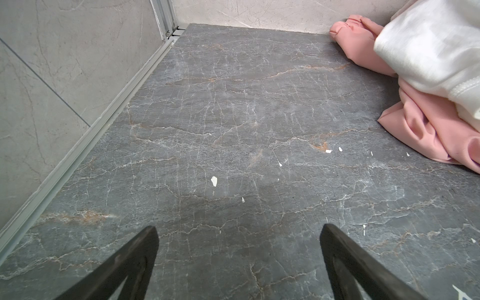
Query: After spinning the image half a turn, is the cloth at pixel column 422, row 120 on the right-hand side?
Result: no
Query: A vertical line starts at the photo's centre and slides sideways. To reach a side edge without ever crossing the cloth at pixel column 422, row 120, which way should it slide, right or left?
Result: left
